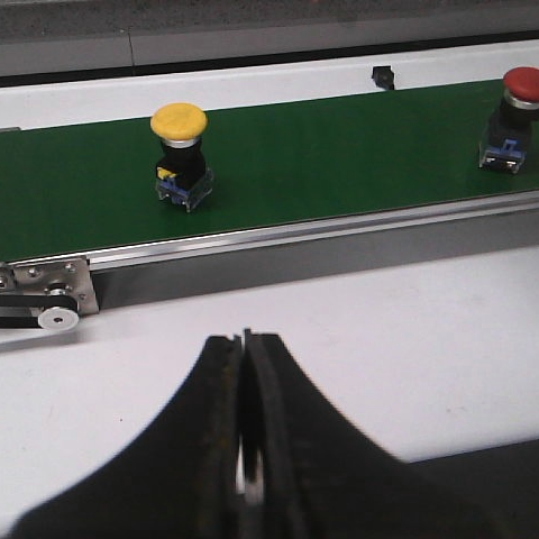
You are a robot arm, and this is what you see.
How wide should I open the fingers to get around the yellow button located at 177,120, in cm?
3.8

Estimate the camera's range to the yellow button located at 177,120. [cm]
37.6

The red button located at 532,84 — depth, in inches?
15.8

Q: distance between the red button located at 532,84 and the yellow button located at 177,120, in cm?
25.6

